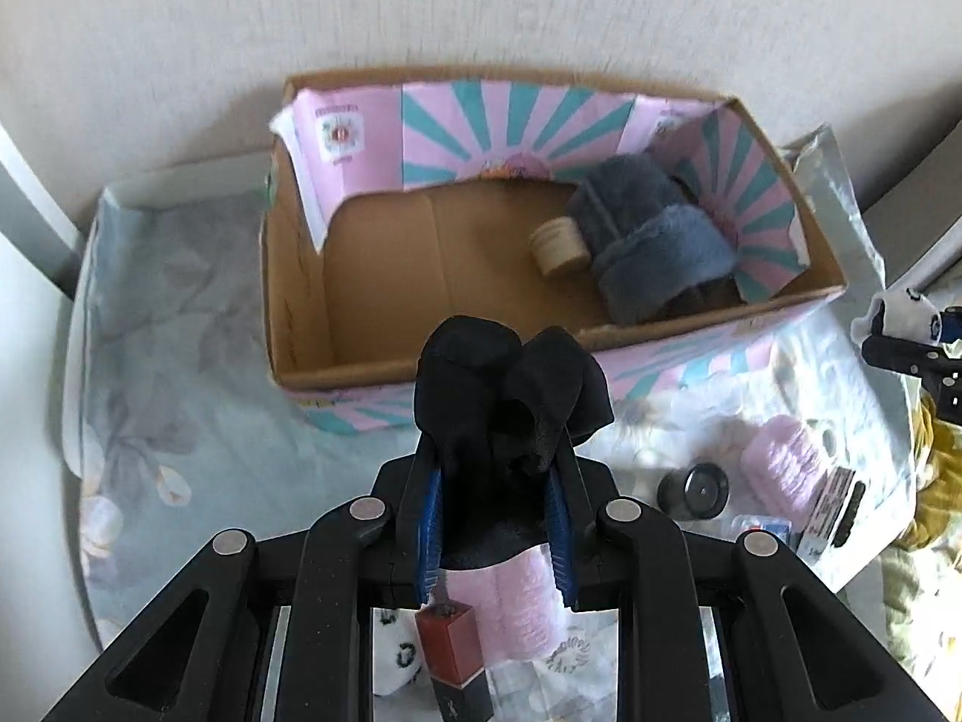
**If the dark jar and the bunched black sock at (502, 395) swapped places, would the dark jar end up closer to the camera than it is now? Return JSON.**
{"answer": "yes"}

**Treating the picture as a map oriented with north at the top, which is further south: the grey-blue fluffy slipper or the dark jar? Return JSON.**
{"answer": "the dark jar"}

**If the lens is focused on the dark jar, should I tell the photographer to turn the focus nearer or farther to sharpen the bunched black sock at (502, 395)? Return JSON.**
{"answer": "nearer"}

**If the frame stays fixed, which way must the picture move to put the grey-blue fluffy slipper in the centre, left or right? Return JSON.**
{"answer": "left"}

**If this shot were printed on clear film and looked at from the front, would the bunched black sock at (502, 395) appear on the right or left of the dark jar? Return JSON.**
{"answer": "left"}

**Should a planner that only sees the right half of the picture be able to grasp the grey-blue fluffy slipper? Return JSON.**
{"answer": "yes"}

